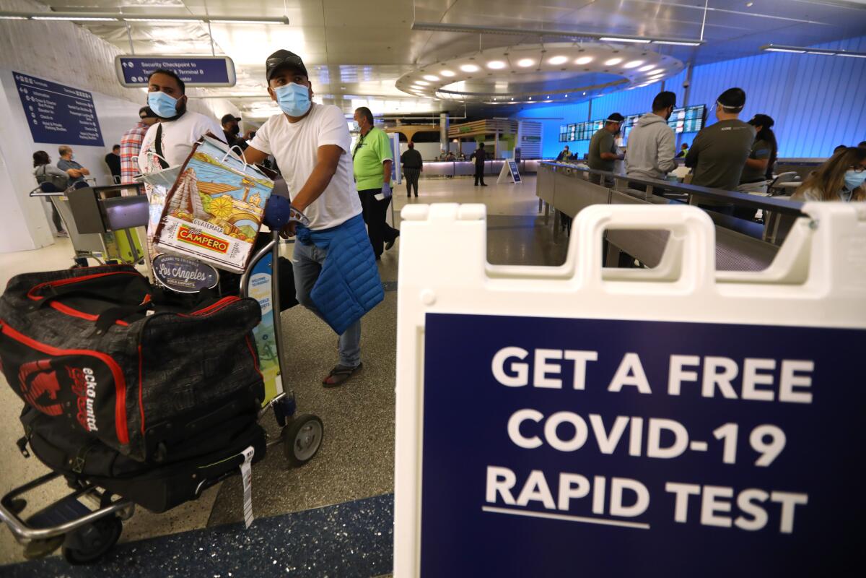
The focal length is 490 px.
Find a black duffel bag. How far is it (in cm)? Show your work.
Position in the image: (138, 475)
Endpoints: (21, 447), (260, 459)
Apparent size = sqrt((260 - 21)^2 + (459 - 447)^2) = 239 px
Real size: about 67.9 cm
Distance from the camera = focal length * real size / apparent size = 490 * 67.9 / 239 = 139.2 cm
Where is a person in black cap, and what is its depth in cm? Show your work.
Position in the image: (321, 201)
Endpoints: (285, 50), (355, 370)
Apparent size = sqrt((355 - 285)^2 + (370 - 50)^2) = 328 px
Real size: about 149.3 cm
Distance from the camera = focal length * real size / apparent size = 490 * 149.3 / 328 = 223.0 cm
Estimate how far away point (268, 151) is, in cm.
234.8
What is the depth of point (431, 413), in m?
0.883
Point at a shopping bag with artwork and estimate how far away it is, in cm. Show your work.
Position in the image: (213, 207)
Endpoints: (199, 259), (230, 152)
Apparent size = sqrt((230 - 199)^2 + (259 - 152)^2) = 111 px
Real size: about 33.7 cm
Distance from the camera = focal length * real size / apparent size = 490 * 33.7 / 111 = 148.8 cm
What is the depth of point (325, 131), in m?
2.125
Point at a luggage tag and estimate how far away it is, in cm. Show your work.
Position in the image: (247, 485)
Endpoints: (247, 447), (247, 527)
Apparent size = 527 - 447 = 80 px
Real size: about 24.7 cm
Distance from the camera = focal length * real size / apparent size = 490 * 24.7 / 80 = 151.3 cm
